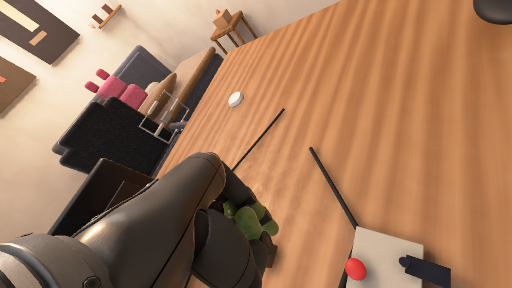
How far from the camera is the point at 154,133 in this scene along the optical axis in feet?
5.29

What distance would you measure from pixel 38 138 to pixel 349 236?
142.45 inches

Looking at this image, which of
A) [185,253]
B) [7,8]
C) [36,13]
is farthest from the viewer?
[36,13]

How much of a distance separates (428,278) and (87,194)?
982 millimetres

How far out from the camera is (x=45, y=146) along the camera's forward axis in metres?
2.54

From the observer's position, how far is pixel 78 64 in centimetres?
274.6

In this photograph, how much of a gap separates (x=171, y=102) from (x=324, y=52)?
5.961ft

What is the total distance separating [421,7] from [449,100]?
1.321 ft

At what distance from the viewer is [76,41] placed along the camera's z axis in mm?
2725

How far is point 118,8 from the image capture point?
2.97 metres

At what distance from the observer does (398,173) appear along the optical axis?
441mm

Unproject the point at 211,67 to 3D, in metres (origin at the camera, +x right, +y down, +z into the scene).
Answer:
(-0.541, -0.930, 2.385)

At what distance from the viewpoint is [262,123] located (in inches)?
32.30

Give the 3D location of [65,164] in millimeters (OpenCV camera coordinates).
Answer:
(-1198, 129, 1233)

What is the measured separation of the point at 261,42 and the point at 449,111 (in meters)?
1.06

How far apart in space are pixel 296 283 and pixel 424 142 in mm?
432

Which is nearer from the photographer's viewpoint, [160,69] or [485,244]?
[485,244]

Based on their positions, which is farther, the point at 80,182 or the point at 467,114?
the point at 80,182

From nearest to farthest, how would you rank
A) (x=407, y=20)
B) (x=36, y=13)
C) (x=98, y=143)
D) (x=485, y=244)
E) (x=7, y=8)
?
(x=485, y=244) < (x=407, y=20) < (x=98, y=143) < (x=7, y=8) < (x=36, y=13)

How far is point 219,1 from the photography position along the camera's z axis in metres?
2.36

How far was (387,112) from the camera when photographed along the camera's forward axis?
1.734ft

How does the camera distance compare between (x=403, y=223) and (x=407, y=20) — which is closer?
(x=403, y=223)

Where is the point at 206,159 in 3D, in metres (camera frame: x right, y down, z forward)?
(-0.032, 0.010, 0.126)
